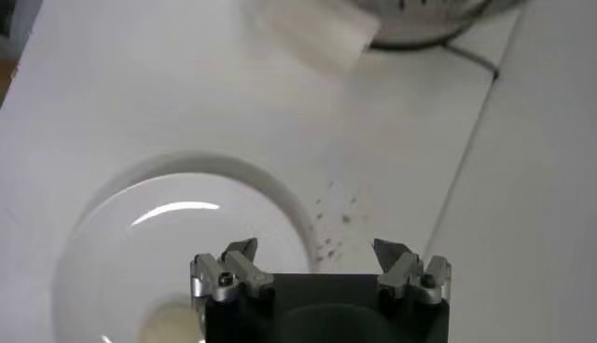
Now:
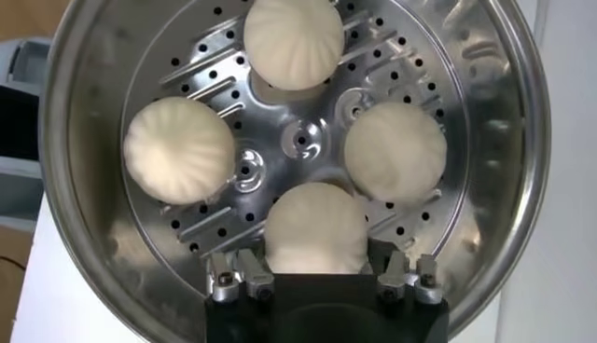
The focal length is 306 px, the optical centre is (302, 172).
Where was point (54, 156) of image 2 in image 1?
out of view
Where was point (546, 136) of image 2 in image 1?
out of view
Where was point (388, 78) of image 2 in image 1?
out of view
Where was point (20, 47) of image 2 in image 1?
out of view
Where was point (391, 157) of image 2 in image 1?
out of view
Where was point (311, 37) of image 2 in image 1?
out of view
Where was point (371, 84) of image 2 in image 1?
out of view
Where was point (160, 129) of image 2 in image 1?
out of view
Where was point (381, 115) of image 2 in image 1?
out of view
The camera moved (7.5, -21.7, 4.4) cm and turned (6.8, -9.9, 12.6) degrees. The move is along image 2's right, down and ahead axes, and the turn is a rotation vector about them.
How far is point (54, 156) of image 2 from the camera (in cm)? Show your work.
Match in image 1: out of view, so can't triangulate
Depth ≈ 17.1 cm
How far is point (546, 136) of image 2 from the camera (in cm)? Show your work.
Match in image 1: out of view, so can't triangulate
Depth ≈ 18.2 cm
